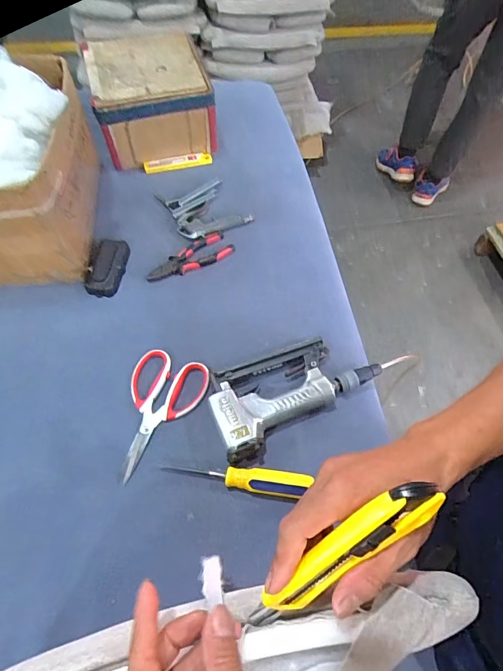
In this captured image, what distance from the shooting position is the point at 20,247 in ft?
1.984

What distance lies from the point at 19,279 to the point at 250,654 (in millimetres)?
619

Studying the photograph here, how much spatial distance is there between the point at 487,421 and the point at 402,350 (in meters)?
1.321

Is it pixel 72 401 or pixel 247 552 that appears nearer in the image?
pixel 247 552

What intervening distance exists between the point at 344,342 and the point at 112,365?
358mm

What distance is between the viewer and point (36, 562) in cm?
47.9

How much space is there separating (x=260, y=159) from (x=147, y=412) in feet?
1.907

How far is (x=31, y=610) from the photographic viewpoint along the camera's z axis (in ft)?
1.476

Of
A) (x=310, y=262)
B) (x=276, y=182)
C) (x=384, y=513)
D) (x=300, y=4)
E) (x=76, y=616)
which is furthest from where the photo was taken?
(x=300, y=4)

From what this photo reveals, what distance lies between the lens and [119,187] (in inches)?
30.96

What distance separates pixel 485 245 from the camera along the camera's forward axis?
167.1 cm

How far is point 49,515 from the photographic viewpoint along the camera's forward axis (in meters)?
0.509

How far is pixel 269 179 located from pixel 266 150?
0.264 ft

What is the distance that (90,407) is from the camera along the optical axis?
584 mm

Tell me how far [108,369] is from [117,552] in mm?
248

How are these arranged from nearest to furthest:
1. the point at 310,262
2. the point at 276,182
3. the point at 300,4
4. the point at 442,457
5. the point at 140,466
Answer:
1. the point at 442,457
2. the point at 140,466
3. the point at 310,262
4. the point at 276,182
5. the point at 300,4

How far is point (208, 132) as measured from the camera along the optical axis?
82.8 cm

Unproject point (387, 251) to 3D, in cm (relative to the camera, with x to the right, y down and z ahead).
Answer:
(59.0, -36.1, 178.7)

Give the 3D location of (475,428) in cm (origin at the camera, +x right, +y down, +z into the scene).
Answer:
(16.6, 6.9, 30.0)

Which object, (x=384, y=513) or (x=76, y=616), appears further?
(x=76, y=616)

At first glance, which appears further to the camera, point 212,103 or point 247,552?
point 212,103

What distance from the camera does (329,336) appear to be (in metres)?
0.670

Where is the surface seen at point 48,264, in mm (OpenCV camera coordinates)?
(-314, -109, 647)
